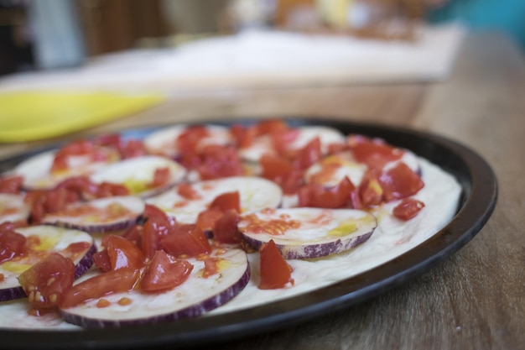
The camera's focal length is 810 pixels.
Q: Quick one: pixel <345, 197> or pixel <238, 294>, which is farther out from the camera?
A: pixel <345, 197>
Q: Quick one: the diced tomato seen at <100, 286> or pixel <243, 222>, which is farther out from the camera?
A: pixel <243, 222>
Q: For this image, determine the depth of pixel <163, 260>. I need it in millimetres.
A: 285
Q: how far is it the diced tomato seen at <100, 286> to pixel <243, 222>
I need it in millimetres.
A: 69
